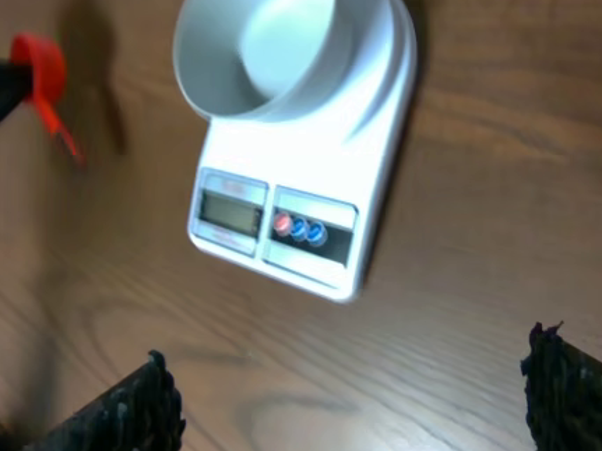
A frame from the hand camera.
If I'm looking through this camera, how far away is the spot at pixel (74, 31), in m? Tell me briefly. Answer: The camera is separated from the spot at pixel (74, 31) by 0.531 metres.
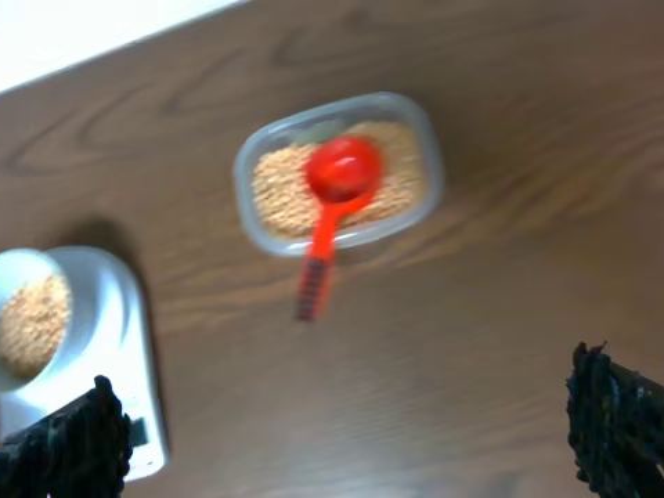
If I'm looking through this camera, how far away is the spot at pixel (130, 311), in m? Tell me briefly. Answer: The camera is separated from the spot at pixel (130, 311) by 0.416 metres.
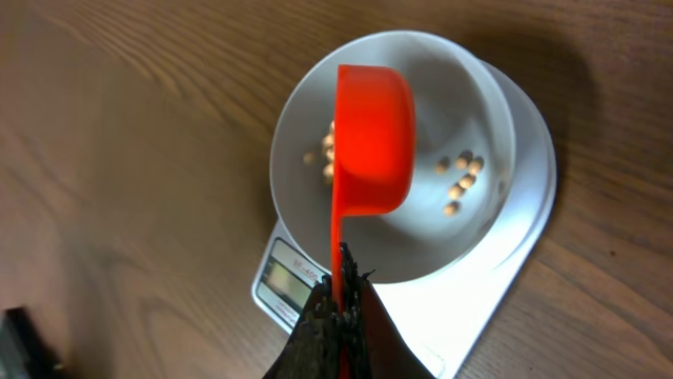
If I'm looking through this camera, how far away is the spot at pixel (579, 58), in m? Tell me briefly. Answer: The camera is separated from the spot at pixel (579, 58) by 0.194 metres.
